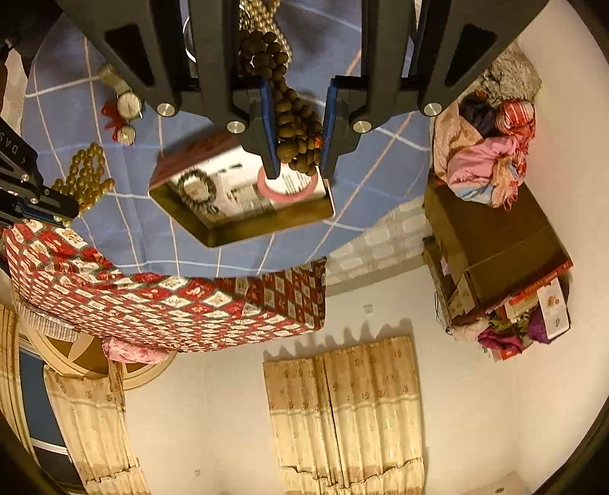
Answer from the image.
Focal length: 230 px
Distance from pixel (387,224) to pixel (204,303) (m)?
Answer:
1.332m
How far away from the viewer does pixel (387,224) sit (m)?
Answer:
1.605m
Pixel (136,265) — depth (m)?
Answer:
0.397m
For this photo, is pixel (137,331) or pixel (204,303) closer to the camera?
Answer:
pixel (204,303)
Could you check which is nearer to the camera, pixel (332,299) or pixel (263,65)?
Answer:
pixel (263,65)
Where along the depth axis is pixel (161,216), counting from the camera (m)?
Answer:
0.335m
